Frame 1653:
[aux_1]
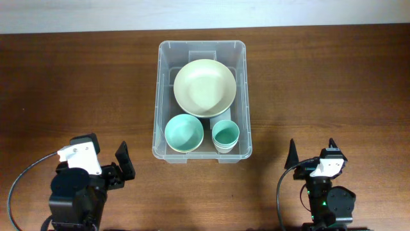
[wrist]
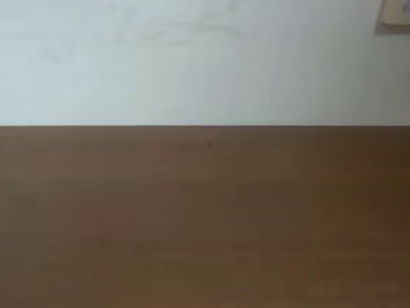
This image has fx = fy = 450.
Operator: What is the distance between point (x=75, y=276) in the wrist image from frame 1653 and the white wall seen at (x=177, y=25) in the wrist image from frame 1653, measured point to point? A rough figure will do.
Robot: 14 inches
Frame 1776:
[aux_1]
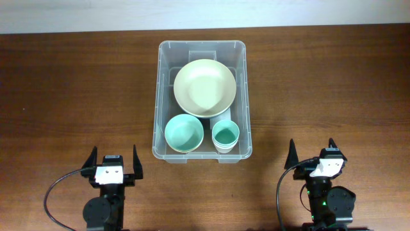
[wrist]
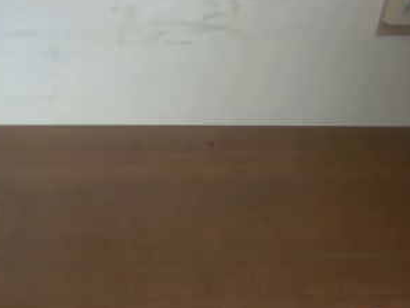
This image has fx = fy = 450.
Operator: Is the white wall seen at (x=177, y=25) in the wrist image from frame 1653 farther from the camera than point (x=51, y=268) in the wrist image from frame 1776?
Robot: Yep
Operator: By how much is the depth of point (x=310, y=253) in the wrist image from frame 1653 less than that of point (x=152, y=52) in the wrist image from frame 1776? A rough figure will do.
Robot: 7 inches
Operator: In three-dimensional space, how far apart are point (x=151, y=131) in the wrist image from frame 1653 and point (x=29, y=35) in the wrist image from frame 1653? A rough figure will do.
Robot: 8 inches
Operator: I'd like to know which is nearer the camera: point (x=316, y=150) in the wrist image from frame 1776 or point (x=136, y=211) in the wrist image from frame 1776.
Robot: Point (x=136, y=211) in the wrist image from frame 1776
